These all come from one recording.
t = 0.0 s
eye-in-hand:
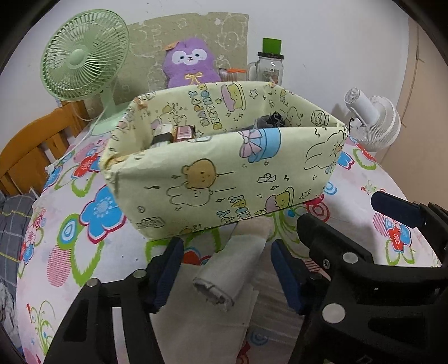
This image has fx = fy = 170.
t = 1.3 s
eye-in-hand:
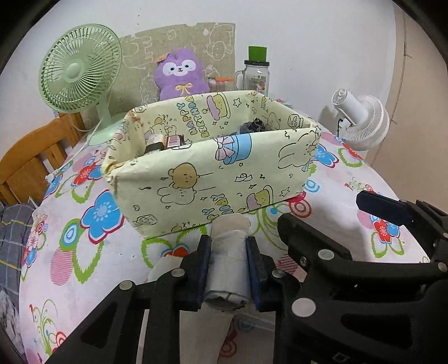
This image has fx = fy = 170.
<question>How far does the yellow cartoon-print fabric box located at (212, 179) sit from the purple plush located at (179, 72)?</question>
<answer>approx 0.400 m</answer>
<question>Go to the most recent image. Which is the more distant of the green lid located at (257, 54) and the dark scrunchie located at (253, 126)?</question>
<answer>The green lid, by depth.</answer>
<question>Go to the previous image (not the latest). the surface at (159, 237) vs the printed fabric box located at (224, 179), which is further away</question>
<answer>The surface at (159, 237) is the more distant one.</answer>
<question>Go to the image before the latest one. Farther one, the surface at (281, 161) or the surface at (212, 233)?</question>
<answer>The surface at (212, 233), it's more distant.</answer>
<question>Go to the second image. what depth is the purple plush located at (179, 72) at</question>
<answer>The camera is 0.357 m from the purple plush located at (179, 72).</answer>
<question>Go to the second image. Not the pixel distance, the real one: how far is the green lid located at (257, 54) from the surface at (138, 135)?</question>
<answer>About 0.392 m apart.</answer>
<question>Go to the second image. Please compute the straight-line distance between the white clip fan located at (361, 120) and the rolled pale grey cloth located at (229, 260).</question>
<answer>My estimate is 0.778 m.</answer>
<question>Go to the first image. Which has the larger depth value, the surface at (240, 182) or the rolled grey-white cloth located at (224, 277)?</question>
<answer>The surface at (240, 182) is farther.</answer>
